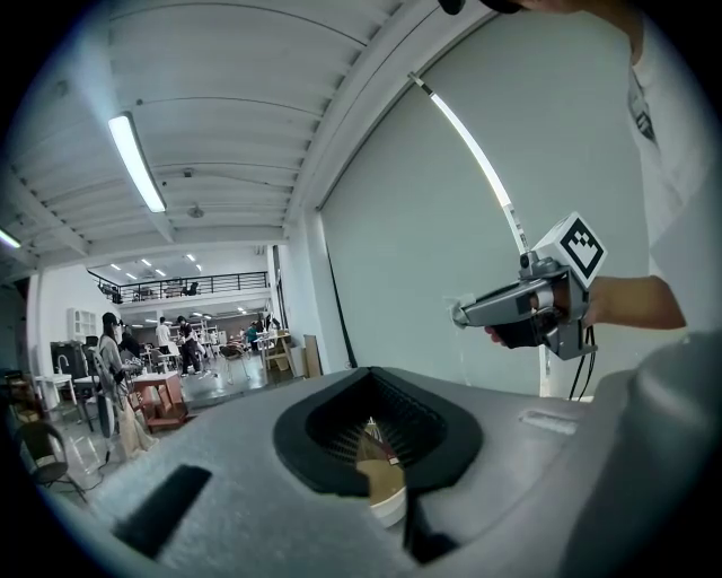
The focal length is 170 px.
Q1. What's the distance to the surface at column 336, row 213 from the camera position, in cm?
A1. The surface at column 336, row 213 has a depth from the camera of 178.2 cm.

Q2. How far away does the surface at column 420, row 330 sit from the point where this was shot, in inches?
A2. The surface at column 420, row 330 sits 42.7 in from the camera.

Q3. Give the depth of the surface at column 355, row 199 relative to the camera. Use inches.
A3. From the lens, the surface at column 355, row 199 is about 58.2 in away.

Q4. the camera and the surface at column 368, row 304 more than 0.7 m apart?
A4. Yep

